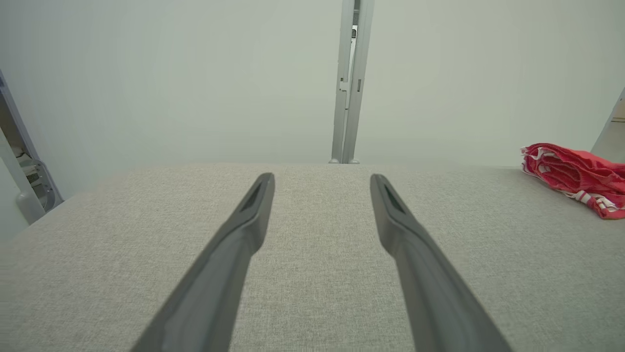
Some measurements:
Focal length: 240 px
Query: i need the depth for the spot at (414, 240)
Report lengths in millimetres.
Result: 77
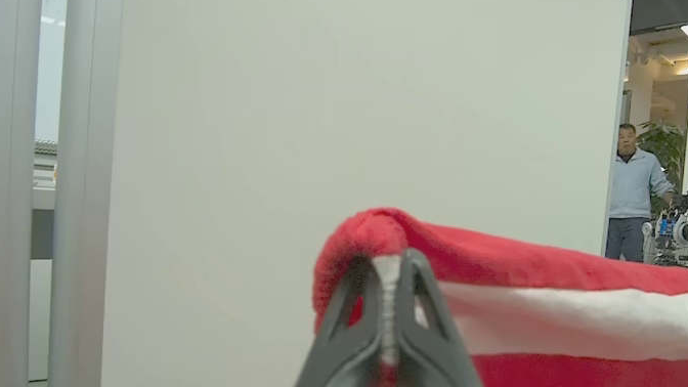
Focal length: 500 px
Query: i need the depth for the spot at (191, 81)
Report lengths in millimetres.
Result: 447
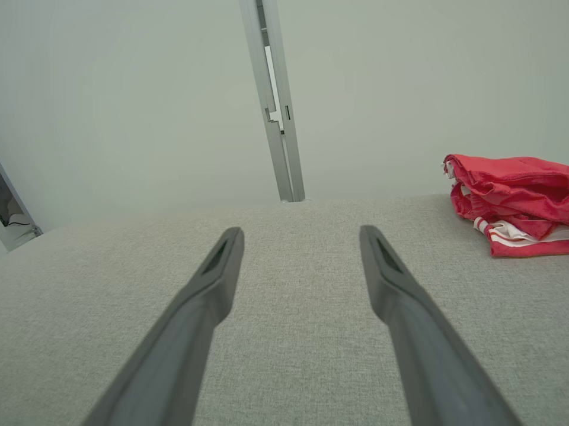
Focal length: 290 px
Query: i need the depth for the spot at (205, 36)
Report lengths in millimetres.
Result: 711
